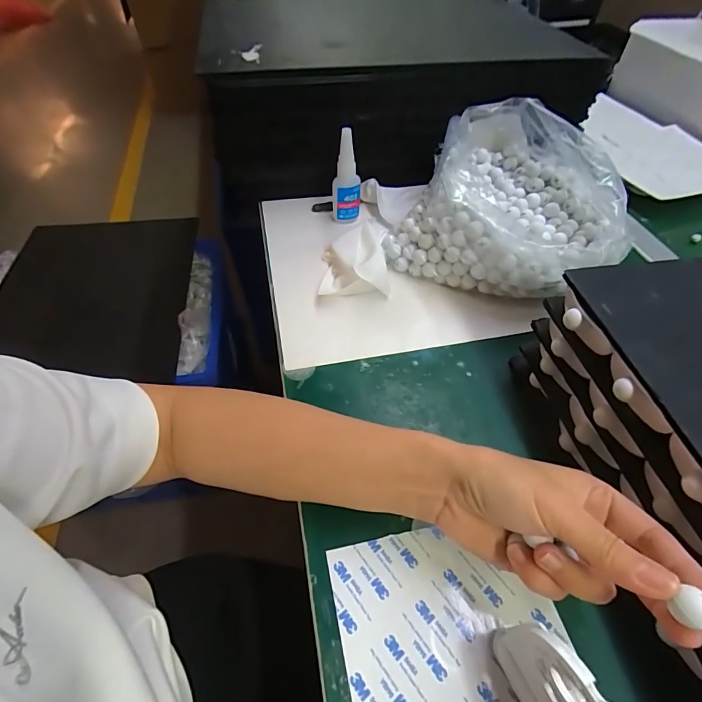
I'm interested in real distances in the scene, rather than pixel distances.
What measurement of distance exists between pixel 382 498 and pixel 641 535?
0.14m

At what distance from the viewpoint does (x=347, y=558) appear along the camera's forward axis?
0.27 meters

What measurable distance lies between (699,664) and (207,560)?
420 mm

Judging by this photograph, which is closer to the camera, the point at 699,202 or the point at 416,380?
the point at 416,380

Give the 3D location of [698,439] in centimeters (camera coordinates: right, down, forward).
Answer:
(18.0, 4.6, 20.6)

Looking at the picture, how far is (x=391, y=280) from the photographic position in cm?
45.6

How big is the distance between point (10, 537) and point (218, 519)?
0.27m

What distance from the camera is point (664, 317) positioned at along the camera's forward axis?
267mm

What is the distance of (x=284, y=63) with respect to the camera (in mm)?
444

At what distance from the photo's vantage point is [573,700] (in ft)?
0.62

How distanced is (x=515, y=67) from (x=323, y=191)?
0.916 ft

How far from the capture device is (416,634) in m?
0.24

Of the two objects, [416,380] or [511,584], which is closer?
[511,584]

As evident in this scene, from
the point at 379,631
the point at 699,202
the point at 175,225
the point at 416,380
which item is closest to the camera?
the point at 379,631

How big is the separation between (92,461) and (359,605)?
186 millimetres

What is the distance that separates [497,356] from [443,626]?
9.22 inches

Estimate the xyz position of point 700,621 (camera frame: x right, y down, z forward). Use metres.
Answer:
(0.149, 0.116, 0.170)

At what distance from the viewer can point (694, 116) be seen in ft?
2.23

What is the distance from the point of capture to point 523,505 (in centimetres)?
20.4

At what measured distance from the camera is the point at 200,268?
0.90 metres

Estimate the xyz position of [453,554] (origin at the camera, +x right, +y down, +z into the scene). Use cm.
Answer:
(7.1, 14.0, 27.4)

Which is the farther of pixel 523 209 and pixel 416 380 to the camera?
pixel 523 209

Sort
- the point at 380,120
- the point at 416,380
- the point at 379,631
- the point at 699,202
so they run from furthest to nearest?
the point at 699,202 → the point at 380,120 → the point at 416,380 → the point at 379,631
